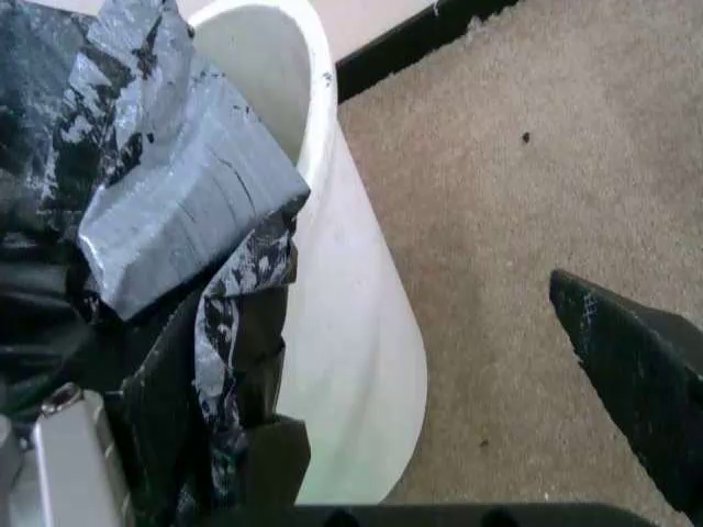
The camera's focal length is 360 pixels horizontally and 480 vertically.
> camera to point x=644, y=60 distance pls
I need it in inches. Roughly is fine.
It's roughly 15 in from the lens.
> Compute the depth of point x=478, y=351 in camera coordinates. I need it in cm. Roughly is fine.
That's 35 cm.
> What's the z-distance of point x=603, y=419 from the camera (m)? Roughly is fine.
It's about 0.29 m away.
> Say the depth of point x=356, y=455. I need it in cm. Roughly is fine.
Somewhere near 24 cm.
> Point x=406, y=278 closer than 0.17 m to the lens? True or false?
False.
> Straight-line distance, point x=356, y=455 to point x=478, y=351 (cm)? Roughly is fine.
~17 cm
